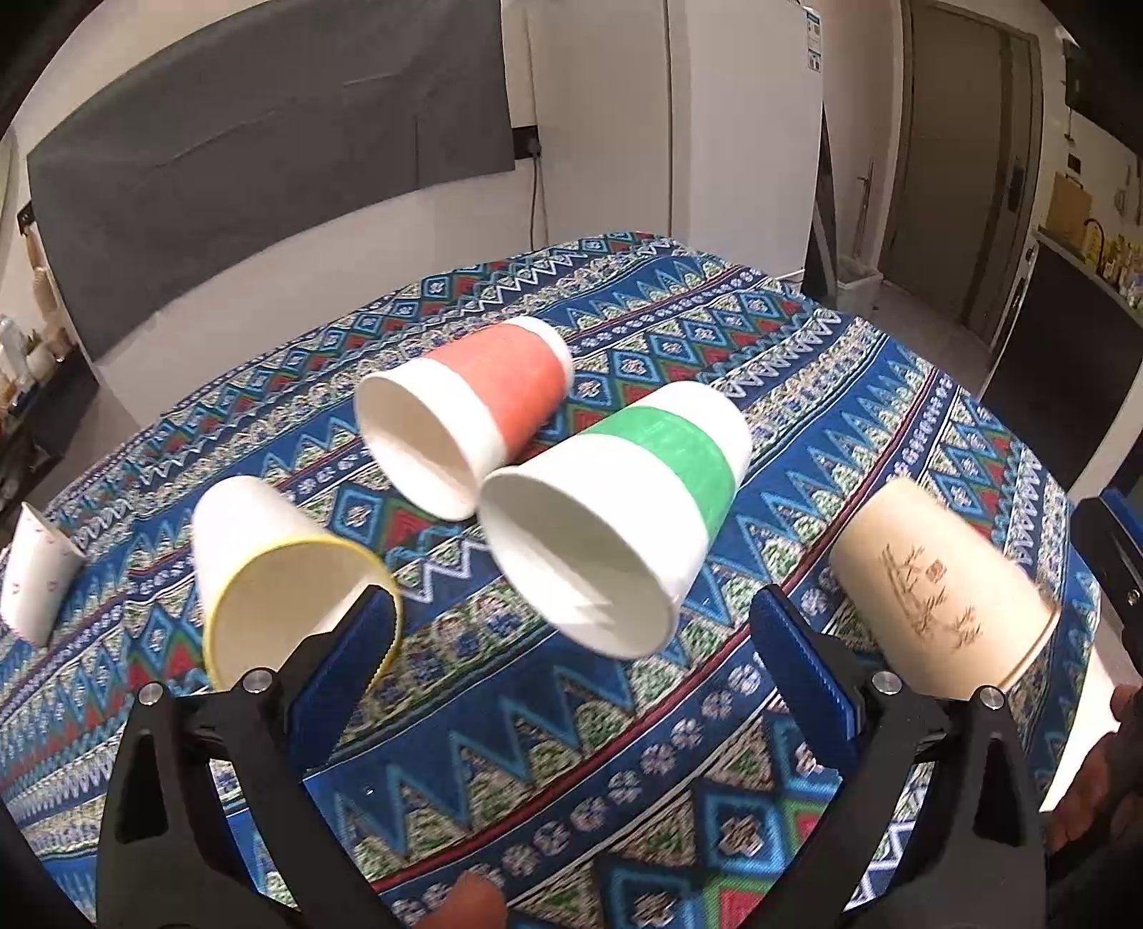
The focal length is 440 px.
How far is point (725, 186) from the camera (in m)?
0.652
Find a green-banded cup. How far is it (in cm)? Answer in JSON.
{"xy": [615, 515], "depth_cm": 10.6}
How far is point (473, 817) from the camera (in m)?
0.107
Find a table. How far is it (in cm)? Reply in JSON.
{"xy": [715, 787], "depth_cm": 11.0}
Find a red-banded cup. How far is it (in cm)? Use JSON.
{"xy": [465, 415], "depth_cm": 15.7}
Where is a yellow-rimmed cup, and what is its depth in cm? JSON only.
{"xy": [286, 579], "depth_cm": 11.0}
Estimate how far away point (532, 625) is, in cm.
15.7
